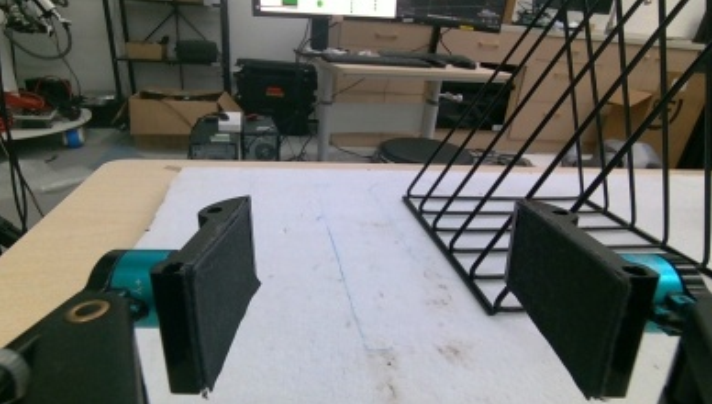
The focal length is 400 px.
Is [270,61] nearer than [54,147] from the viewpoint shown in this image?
No

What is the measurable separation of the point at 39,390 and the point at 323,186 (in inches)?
13.25

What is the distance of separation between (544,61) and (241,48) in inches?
83.35

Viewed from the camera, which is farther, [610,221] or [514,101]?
[514,101]

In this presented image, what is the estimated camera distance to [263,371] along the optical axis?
0.571 ft

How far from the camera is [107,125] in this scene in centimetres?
266.8

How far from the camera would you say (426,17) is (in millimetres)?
1831

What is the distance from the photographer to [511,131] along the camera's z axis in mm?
2898

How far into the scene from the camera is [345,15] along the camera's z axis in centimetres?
164.5

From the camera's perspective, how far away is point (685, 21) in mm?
2880

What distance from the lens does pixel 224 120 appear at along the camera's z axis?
62.07 inches

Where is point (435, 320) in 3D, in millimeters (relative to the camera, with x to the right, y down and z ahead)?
(43, 64, 217)

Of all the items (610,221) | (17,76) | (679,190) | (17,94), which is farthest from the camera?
(17,76)

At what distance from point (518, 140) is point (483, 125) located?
0.969 feet

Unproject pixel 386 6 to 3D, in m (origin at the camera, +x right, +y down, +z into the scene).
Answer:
(0.127, -0.829, 1.687)

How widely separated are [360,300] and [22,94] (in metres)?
2.778

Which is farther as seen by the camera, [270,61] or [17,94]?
[270,61]

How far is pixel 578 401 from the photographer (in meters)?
0.177

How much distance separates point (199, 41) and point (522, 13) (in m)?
2.247

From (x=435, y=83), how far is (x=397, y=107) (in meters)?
0.224

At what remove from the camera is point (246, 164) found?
0.434m

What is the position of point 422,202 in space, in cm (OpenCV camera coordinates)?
(5.7, 0.1, 34.1)

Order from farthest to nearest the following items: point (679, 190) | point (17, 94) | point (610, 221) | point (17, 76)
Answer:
point (17, 76)
point (17, 94)
point (679, 190)
point (610, 221)
